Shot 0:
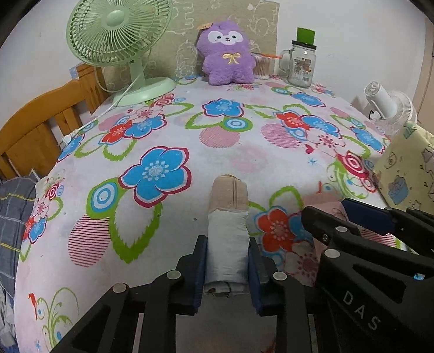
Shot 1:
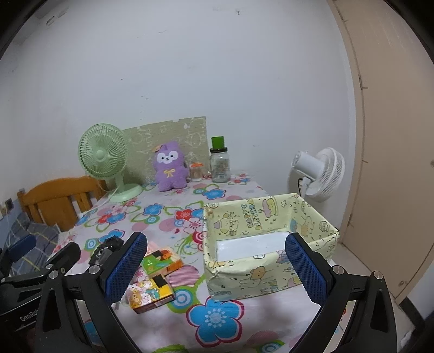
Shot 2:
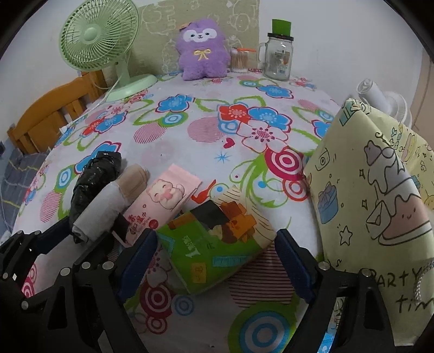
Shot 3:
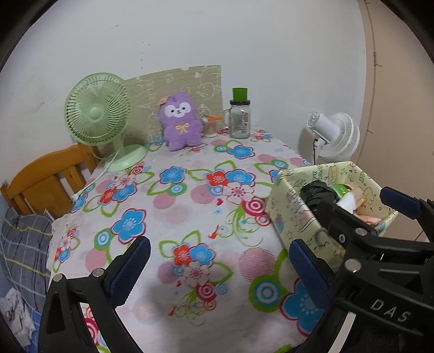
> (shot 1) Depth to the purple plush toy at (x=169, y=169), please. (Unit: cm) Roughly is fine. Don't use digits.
sixty-six centimetres
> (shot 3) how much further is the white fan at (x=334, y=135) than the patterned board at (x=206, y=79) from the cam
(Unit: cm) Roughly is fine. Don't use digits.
nine centimetres
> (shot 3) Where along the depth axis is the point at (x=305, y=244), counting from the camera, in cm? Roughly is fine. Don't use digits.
ten centimetres
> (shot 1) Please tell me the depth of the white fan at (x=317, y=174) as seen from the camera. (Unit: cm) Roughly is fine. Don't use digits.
seventy-one centimetres
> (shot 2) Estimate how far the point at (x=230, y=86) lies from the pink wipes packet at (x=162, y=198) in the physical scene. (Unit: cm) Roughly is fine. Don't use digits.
thirty-one centimetres
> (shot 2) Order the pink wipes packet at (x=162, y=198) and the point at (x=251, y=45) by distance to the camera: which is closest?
the pink wipes packet at (x=162, y=198)
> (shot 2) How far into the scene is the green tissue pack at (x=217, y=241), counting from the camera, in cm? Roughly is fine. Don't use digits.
ten centimetres
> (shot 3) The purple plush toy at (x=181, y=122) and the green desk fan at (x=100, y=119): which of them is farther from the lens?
the purple plush toy
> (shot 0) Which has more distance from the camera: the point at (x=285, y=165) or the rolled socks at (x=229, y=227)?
the point at (x=285, y=165)
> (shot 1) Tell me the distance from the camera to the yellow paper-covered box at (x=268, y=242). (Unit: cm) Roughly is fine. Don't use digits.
thirty-two centimetres
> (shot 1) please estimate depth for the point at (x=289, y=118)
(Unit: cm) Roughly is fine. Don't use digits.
seventy-nine centimetres
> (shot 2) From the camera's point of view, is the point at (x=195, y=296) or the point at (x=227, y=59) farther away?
the point at (x=227, y=59)
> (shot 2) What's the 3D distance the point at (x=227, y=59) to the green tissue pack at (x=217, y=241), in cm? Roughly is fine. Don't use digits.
forty-six centimetres
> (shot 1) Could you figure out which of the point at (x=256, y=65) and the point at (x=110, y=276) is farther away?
the point at (x=256, y=65)
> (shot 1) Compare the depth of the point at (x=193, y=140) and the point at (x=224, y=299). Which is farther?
the point at (x=193, y=140)
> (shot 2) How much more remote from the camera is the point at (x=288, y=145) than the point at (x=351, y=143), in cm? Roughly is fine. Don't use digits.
twelve centimetres
